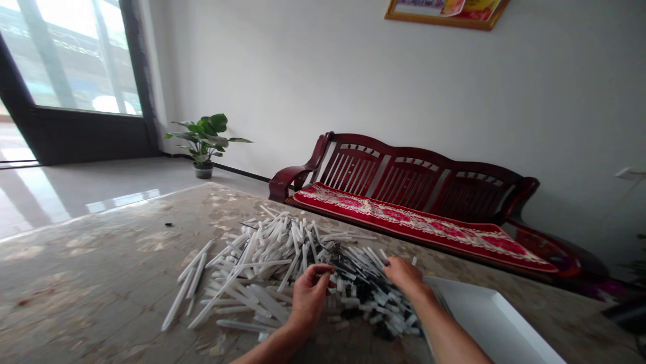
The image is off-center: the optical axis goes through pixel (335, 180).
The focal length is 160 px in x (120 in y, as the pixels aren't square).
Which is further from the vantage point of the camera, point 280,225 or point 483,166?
point 483,166

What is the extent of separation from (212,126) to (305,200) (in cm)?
135.5

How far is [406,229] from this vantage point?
93.0 centimetres

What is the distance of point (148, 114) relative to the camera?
67.37 inches

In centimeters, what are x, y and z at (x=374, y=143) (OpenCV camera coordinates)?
(33.3, -41.6, 136.3)

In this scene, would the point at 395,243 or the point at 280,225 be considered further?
the point at 395,243

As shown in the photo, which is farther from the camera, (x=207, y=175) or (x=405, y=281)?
(x=207, y=175)

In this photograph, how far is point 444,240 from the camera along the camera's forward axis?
36.92 inches

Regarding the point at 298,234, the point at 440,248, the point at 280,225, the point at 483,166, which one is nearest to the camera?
the point at 298,234

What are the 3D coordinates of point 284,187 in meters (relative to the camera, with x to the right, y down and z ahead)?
(-0.310, 0.063, 0.969)

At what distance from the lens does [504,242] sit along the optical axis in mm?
1117

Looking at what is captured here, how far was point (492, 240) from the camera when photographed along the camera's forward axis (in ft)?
3.689

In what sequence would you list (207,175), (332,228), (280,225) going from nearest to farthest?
1. (280,225)
2. (332,228)
3. (207,175)

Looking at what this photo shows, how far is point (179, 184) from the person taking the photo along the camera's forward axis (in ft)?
5.659

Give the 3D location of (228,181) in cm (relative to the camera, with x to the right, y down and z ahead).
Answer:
(-116.9, 1.9, 173.5)

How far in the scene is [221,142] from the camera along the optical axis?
1293 millimetres

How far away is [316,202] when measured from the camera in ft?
3.274

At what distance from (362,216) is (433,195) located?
0.789 meters

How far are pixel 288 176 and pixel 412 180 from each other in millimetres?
1028

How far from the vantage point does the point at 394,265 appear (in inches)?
16.02

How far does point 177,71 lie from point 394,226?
267.9 centimetres

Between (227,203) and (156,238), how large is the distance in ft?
0.740

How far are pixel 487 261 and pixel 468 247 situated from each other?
108 mm
